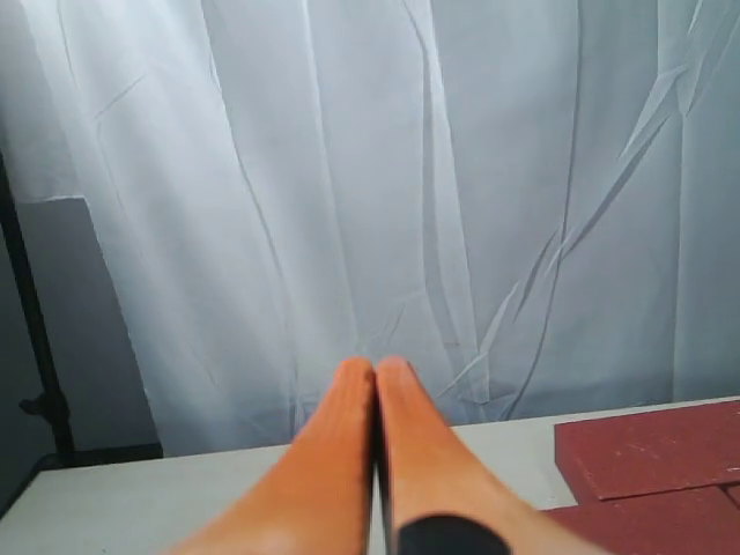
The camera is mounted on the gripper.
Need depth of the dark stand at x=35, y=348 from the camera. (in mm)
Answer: 738 mm
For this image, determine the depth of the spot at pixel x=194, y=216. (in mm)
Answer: 692 mm
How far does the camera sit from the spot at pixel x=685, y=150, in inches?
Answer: 26.5 in
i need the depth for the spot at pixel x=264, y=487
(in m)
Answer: 0.072 m
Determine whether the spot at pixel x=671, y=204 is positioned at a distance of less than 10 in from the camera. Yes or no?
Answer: no
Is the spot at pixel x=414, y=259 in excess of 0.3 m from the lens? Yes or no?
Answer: yes
